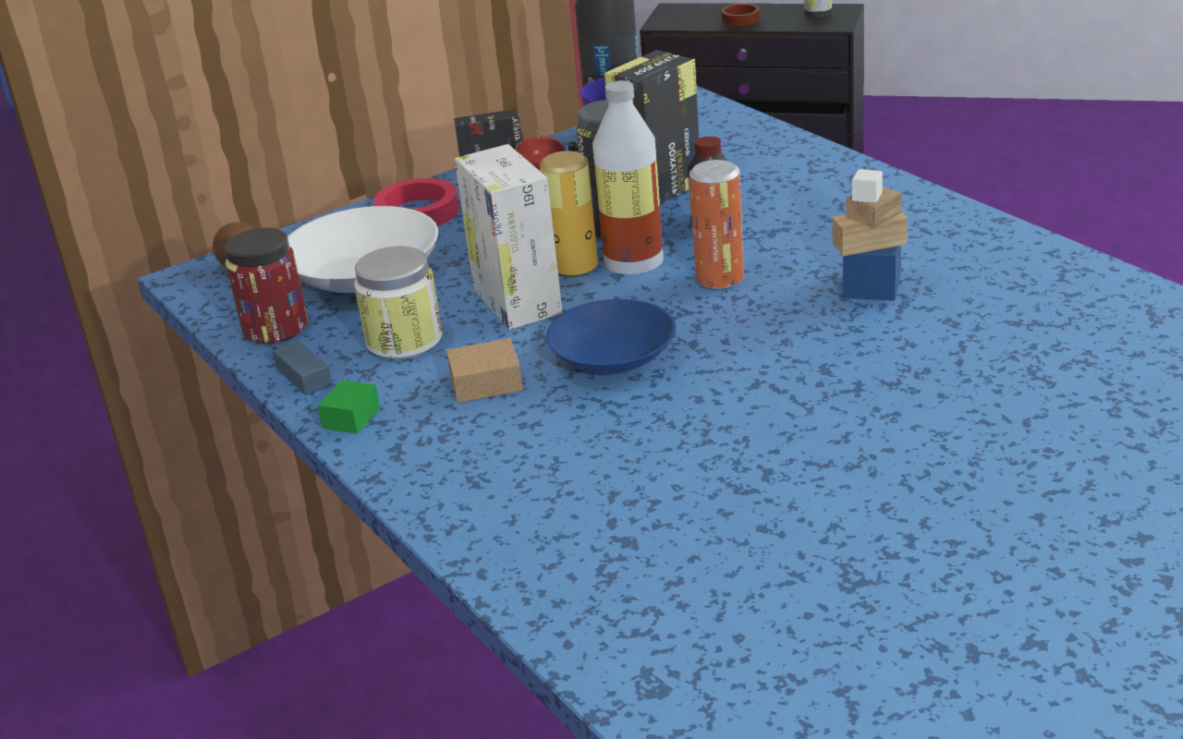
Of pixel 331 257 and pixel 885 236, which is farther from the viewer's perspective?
pixel 331 257

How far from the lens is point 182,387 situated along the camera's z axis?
2298 millimetres

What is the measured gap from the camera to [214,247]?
1787 mm

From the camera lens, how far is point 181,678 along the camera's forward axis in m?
2.515

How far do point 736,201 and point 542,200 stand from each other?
0.208m

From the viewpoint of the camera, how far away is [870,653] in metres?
1.163

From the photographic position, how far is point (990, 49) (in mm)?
4216

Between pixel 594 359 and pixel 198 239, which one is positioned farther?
pixel 198 239

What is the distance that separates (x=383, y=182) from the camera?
7.731 feet

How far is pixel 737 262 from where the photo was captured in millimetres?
1656

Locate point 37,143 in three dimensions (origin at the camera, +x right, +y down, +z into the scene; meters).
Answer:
(-0.735, -0.300, 2.031)

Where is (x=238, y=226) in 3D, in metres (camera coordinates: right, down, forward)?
(-0.411, -0.167, 1.788)

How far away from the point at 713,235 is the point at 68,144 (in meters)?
0.946

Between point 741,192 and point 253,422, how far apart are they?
3.052 ft

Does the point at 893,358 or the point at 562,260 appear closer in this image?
the point at 893,358

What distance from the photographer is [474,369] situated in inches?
59.49

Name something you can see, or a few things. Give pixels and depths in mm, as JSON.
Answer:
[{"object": "box", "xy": [484, 369], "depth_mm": 1509}]

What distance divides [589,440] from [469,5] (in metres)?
1.090
